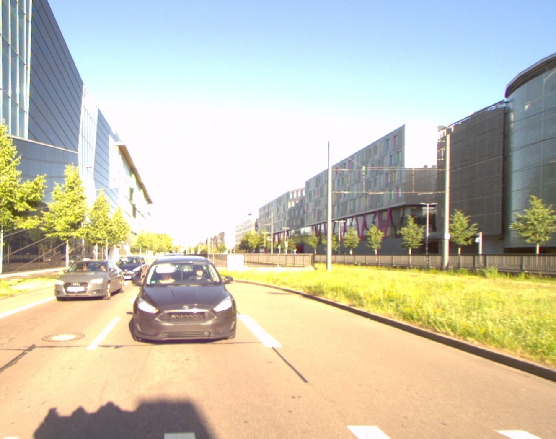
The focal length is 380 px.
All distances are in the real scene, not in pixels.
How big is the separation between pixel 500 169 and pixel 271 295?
63.6 meters

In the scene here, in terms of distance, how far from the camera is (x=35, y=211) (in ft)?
47.4

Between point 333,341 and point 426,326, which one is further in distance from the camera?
point 426,326

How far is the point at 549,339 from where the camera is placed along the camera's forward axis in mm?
7261

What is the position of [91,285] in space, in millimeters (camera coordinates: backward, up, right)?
(-10924, -2062, -5948)

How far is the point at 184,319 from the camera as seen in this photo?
5.52 m

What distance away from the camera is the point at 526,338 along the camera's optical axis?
754cm

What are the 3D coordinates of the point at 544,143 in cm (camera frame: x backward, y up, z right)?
(-5824, 856, 3042)

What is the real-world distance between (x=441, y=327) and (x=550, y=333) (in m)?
1.98

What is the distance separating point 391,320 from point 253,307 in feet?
12.5

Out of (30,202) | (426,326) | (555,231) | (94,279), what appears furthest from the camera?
(555,231)

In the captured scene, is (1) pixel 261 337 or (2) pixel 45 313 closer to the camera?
(1) pixel 261 337

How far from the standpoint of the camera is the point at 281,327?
8554 millimetres

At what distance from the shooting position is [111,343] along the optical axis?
6366 millimetres

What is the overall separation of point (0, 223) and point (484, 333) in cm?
1539

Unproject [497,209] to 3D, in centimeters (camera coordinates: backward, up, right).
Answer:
(-6518, 78, 2911)

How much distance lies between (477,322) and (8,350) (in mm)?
8771

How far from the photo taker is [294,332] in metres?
8.17

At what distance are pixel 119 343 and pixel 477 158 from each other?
71.4 meters

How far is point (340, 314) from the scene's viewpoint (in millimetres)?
11107

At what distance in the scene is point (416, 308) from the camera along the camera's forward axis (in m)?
11.1

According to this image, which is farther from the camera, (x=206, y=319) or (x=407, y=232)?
(x=407, y=232)

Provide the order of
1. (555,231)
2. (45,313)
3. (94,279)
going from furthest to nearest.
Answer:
(555,231), (94,279), (45,313)
